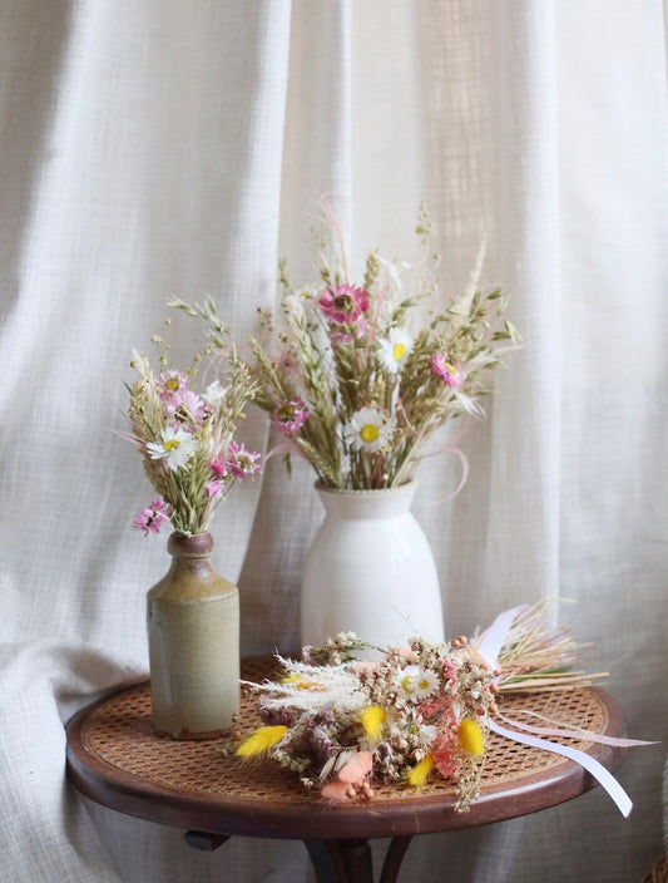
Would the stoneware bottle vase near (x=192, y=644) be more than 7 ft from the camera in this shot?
No.

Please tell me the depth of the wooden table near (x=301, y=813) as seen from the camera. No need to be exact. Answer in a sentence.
The depth of the wooden table near (x=301, y=813) is 5 ft.

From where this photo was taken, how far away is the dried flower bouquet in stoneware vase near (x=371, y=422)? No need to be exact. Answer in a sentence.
The dried flower bouquet in stoneware vase near (x=371, y=422) appears at a camera distance of 5 ft.

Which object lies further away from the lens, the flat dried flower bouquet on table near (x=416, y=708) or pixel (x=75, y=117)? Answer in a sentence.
Between the flat dried flower bouquet on table near (x=416, y=708) and pixel (x=75, y=117), the object deeper in the scene is pixel (x=75, y=117).

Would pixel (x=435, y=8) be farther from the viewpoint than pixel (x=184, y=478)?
Yes.

